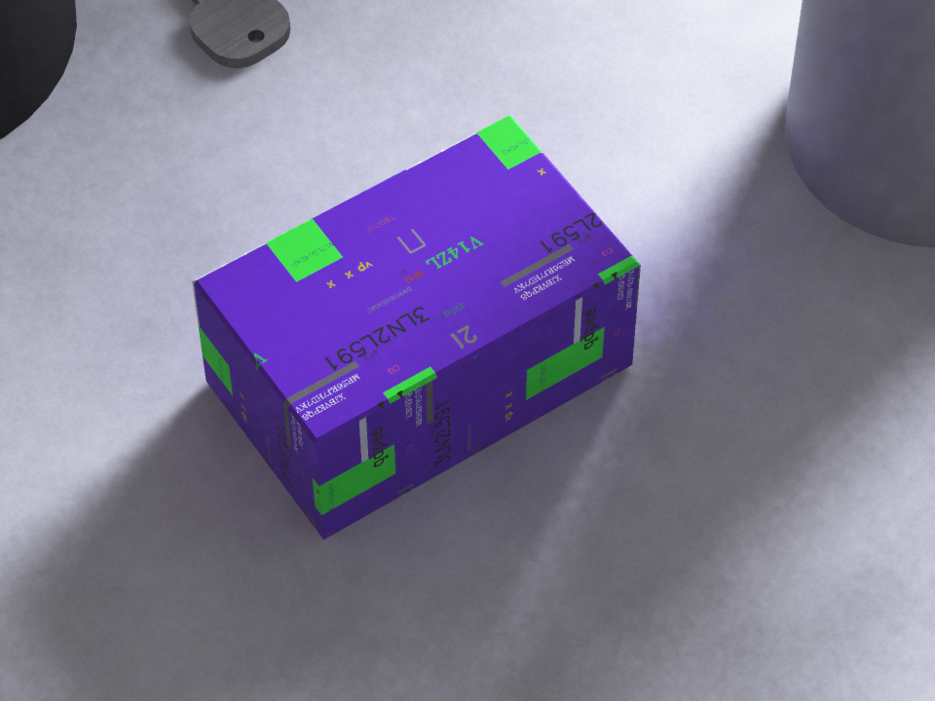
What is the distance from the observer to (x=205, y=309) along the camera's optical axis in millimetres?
589

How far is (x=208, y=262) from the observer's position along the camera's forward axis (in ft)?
2.096

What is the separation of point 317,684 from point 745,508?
10.0 cm

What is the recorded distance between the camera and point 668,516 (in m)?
0.601

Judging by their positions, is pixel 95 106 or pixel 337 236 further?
pixel 95 106

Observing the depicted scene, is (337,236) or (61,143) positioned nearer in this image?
(337,236)

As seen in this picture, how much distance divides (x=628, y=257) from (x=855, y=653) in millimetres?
95

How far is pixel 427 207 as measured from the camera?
59.8cm

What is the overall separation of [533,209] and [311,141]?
8.1 centimetres

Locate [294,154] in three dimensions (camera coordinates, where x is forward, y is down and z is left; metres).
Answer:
(0.657, -0.046, 0.040)

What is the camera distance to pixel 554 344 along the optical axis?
594 mm

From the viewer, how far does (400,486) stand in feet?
1.967

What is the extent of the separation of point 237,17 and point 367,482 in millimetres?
142

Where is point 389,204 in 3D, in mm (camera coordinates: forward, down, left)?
(599, -31, 17)

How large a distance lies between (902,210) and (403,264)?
0.120 metres

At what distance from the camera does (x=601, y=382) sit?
0.619 m

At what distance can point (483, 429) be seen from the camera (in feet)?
1.978

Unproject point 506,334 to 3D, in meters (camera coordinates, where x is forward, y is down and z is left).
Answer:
(0.580, -0.003, -0.008)

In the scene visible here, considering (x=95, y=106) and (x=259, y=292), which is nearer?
(x=259, y=292)

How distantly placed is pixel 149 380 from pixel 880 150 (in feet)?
0.555

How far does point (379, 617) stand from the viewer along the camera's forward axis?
0.587m
